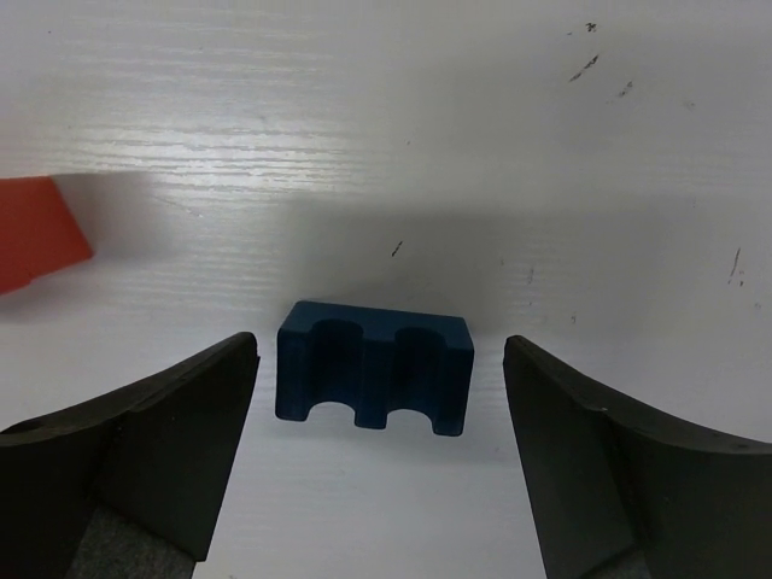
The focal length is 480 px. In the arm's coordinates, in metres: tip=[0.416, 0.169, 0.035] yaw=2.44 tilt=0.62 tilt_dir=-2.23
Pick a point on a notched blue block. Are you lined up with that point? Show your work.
Notched blue block: at (370, 361)
Where the gripper would land if lowered straight down: (378, 346)
Offset right in the image ~ -0.002 m
Offset up in the image ~ -0.001 m
Image right, in the arm's axes = (cos(yaw), sin(yaw)) = (cos(2.44), sin(2.44)) = (-0.764, 0.645)
Image up, in the arm's axes = (-sin(yaw), cos(yaw)) = (-0.645, -0.764)
Move = offset right * image right + offset up * image up = -0.002 * (-0.764, 0.645) + (-0.001) * (-0.645, -0.764) = (0.002, -0.001) m
Goal = tip + move = (0.416, 0.169) + (0.002, -0.001) = (0.418, 0.168) m
Distance to move = sqrt(0.002**2 + (-0.001)**2) = 0.002 m
Lined up (within 0.02 m)? 0.002 < 0.02, so yes
